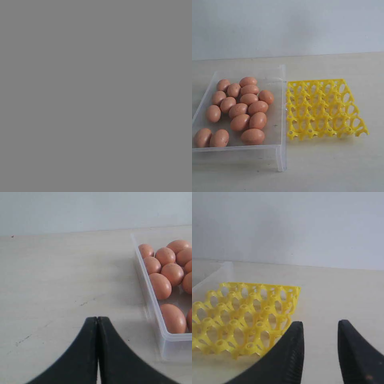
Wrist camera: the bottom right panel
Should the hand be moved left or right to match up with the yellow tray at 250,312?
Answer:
left
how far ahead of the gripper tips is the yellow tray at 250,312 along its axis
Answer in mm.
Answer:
approx. 250mm
